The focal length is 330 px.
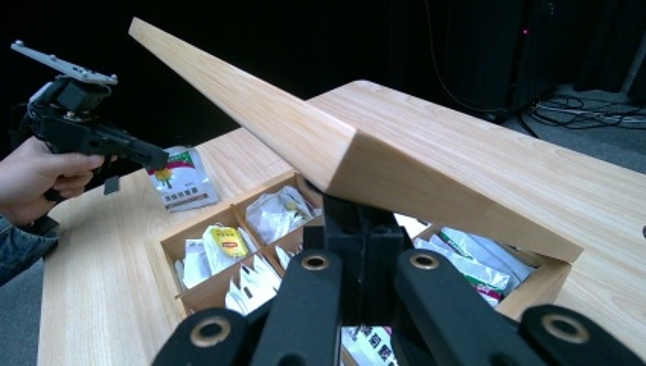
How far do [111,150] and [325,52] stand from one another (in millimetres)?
1157

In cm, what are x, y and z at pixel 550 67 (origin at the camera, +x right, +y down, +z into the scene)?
(118.9, -59.8, 171.2)

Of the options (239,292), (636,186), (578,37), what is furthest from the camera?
(578,37)

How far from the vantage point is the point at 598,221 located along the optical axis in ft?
1.073

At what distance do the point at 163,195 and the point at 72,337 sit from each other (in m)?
0.172

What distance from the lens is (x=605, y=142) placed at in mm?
1537

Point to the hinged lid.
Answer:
(305, 130)

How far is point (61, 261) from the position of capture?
39.1 cm

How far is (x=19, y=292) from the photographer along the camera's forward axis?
1.281 metres

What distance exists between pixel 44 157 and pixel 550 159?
1.936ft

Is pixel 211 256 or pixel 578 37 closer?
pixel 211 256

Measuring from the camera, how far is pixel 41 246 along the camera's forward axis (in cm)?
38.6

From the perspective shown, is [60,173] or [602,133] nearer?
[60,173]

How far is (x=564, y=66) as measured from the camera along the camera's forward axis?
180.5 centimetres

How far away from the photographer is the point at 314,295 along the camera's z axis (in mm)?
62

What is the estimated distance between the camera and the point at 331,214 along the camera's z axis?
0.088 m

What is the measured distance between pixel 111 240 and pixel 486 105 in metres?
1.709

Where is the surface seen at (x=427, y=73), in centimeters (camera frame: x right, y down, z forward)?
(54.8, -56.8, 172.7)
